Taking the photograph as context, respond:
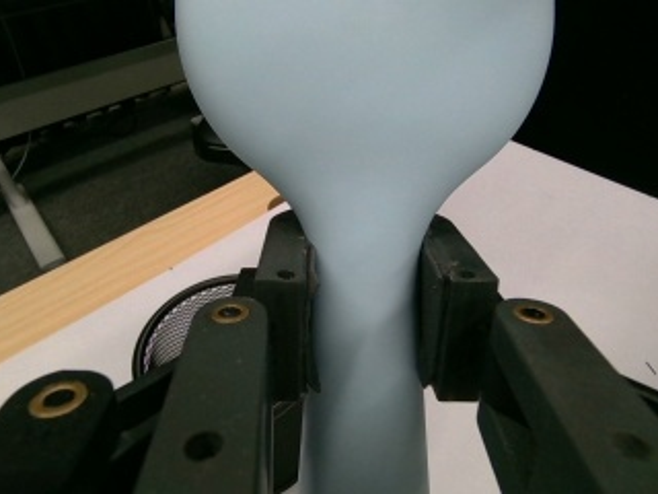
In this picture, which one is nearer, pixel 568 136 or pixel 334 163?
pixel 334 163

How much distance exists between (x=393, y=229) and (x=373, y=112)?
2.1 cm

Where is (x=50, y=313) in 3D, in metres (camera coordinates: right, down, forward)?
(-0.240, 0.057, 0.379)

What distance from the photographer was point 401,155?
2.95 inches

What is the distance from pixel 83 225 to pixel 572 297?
146.3cm

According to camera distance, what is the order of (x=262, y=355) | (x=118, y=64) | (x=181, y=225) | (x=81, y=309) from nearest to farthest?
(x=262, y=355) < (x=81, y=309) < (x=181, y=225) < (x=118, y=64)

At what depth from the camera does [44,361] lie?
1.057 ft

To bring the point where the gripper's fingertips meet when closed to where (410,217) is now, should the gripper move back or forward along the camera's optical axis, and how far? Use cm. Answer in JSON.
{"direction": "back", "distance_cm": 3.2}

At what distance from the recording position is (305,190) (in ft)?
0.271

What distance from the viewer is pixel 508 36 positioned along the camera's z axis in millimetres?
70

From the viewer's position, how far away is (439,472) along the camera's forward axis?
26.1 centimetres

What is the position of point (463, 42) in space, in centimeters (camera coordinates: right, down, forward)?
(2.1, -3.2, 7.0)

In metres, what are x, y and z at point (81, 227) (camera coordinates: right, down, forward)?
(-0.795, -0.063, 1.417)

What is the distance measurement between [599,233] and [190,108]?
6.311ft

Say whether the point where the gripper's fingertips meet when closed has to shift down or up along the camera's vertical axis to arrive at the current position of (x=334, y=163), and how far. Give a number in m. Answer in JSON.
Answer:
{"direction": "up", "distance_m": 0.021}

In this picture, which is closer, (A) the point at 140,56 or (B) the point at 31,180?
(A) the point at 140,56

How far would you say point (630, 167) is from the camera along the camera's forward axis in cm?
63.7

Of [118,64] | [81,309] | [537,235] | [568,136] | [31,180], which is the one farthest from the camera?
[31,180]

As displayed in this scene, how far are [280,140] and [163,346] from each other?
0.179 m

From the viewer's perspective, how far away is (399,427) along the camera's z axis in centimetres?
8.4

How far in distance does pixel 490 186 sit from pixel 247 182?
0.876ft

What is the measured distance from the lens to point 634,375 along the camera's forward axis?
0.303m

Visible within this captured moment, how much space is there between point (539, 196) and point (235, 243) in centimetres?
30.5

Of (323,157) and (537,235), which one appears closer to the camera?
(323,157)

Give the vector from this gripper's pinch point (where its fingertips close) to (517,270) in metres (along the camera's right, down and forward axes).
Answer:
(0.149, 0.014, 0.264)

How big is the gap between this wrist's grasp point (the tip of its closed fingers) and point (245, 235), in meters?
0.314

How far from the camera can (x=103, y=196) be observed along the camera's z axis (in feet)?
5.040
